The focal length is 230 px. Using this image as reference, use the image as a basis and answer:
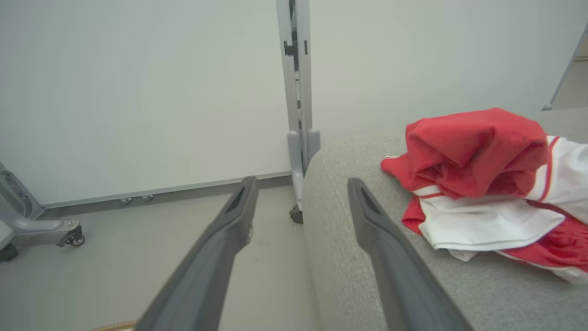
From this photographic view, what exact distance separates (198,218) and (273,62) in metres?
0.562

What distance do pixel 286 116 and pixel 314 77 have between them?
14.7cm

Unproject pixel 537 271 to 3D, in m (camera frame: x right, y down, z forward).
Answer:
(0.207, 0.091, 0.180)

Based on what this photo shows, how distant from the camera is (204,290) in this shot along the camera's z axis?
61 millimetres

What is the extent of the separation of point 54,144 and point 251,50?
2.226ft

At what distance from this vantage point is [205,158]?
2.511ft

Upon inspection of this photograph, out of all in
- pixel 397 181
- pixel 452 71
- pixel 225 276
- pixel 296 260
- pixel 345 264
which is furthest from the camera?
pixel 452 71

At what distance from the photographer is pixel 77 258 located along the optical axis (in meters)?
0.674

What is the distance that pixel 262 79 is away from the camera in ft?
2.149

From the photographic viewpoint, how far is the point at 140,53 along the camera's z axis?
1.905 ft

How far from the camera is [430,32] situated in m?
0.635

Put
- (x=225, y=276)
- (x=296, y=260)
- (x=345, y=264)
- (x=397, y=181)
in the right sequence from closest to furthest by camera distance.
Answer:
1. (x=225, y=276)
2. (x=345, y=264)
3. (x=397, y=181)
4. (x=296, y=260)

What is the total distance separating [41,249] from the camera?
0.713m

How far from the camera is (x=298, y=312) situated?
50.2 cm

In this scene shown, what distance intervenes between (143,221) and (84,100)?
0.421 metres

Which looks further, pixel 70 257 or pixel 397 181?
pixel 70 257

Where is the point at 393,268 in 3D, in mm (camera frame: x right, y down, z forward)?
(28, 30, 64)

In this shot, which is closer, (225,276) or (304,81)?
(225,276)

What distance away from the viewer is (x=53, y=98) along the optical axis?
604mm

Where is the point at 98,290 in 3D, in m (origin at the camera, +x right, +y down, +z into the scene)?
(-0.521, 0.337, 0.581)

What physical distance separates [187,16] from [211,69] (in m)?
0.134

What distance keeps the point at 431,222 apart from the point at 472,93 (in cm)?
76.8

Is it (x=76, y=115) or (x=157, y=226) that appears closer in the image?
(x=76, y=115)
